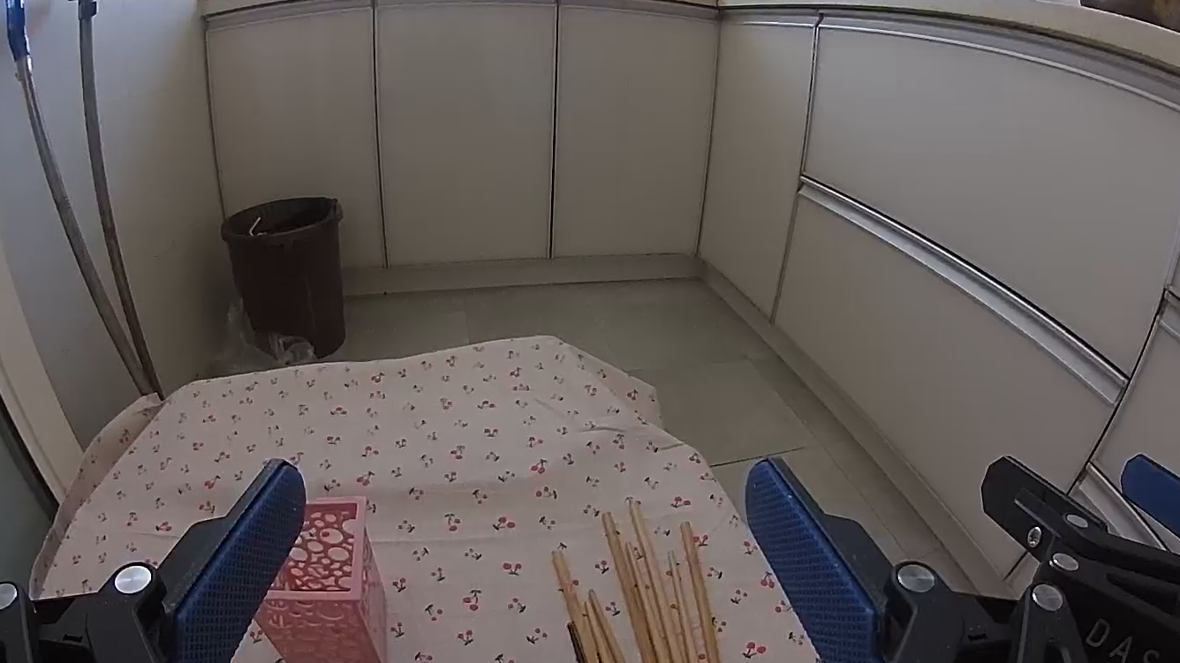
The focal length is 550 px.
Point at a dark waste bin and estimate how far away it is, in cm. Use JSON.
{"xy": [286, 272], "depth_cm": 96.3}
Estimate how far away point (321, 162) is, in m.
1.14
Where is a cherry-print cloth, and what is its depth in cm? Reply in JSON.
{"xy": [439, 444], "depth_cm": 48.8}
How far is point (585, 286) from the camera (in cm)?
141.8
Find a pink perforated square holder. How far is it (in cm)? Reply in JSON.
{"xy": [329, 599], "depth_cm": 24.1}
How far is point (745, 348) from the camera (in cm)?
115.8
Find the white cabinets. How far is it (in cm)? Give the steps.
Position in the image: (465, 126)
Opposite edges: (378, 129), (555, 129)
Size in the image = 555 − 378 = 177 px
Physical size ≈ 39.9 cm
Depth = focal length × physical size ÷ size in the image = 550 × 39.9 ÷ 177 = 124.0 cm
